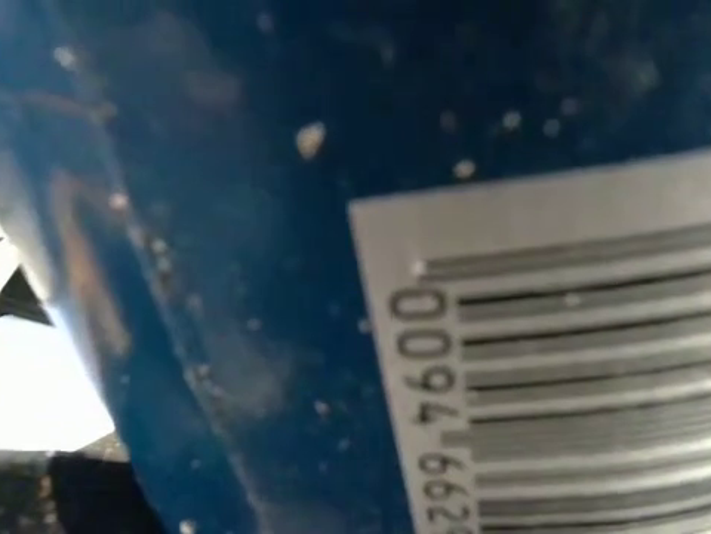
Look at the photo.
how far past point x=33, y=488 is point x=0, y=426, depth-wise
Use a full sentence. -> Point x=0, y=426 sits deeper in the scene than point x=33, y=488, by 34.8 centimeters.
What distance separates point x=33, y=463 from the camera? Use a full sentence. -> The camera is separated from point x=33, y=463 by 3.6 centimeters.
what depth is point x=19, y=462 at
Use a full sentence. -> From where the picture was taken, point x=19, y=462 is about 3.6 centimeters away.
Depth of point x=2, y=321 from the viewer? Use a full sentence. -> The range from the camera to point x=2, y=321 is 53.2 centimeters.
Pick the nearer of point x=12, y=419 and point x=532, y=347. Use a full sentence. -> Between point x=12, y=419 and point x=532, y=347, the one more in the foreground is point x=532, y=347.
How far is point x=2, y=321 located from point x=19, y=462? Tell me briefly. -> Straight-line distance, point x=2, y=321 to point x=19, y=462: 61.5 centimeters.
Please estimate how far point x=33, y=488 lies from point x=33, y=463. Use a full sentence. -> In the real scene, point x=33, y=488 and point x=33, y=463 are separated by 0.2 centimeters, point to point.
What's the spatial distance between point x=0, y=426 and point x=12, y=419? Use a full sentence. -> The distance of point x=0, y=426 from point x=12, y=419 is about 1.3 centimeters.
